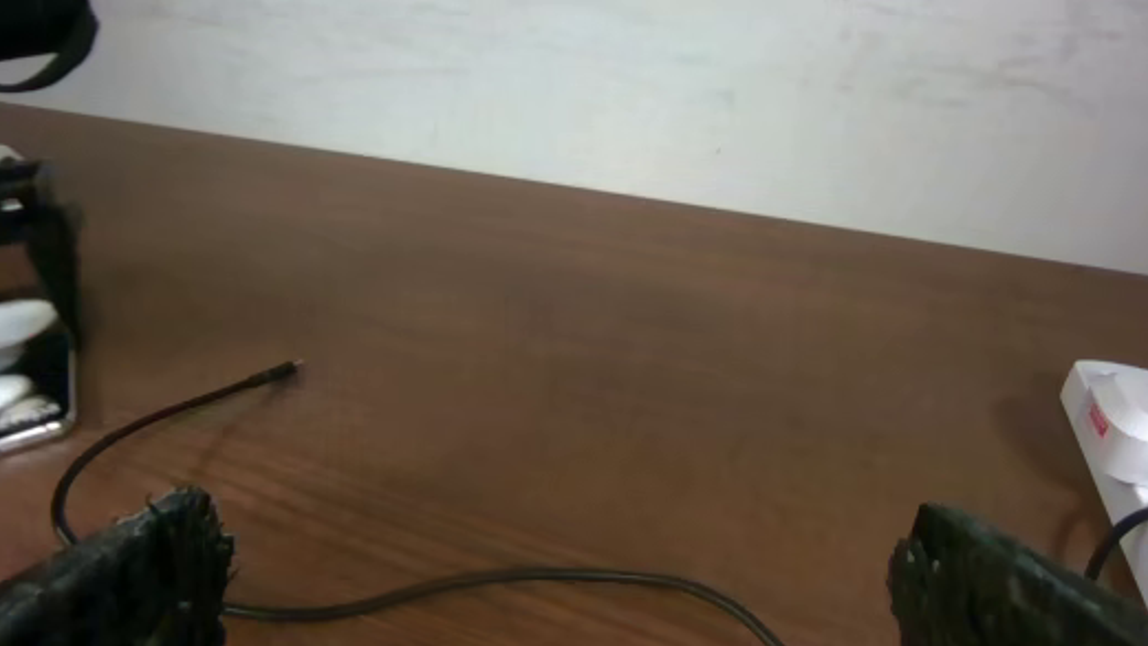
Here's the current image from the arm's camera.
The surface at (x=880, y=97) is 111mm above the work surface.
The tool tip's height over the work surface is 174mm.
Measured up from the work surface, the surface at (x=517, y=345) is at 0mm.
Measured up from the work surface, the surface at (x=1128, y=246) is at 20mm.
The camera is 250mm above the work surface.
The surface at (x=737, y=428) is 0mm above the work surface.
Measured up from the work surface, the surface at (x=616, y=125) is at 63mm.
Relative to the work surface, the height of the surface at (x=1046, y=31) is 169mm.
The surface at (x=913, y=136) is 85mm above the work surface.
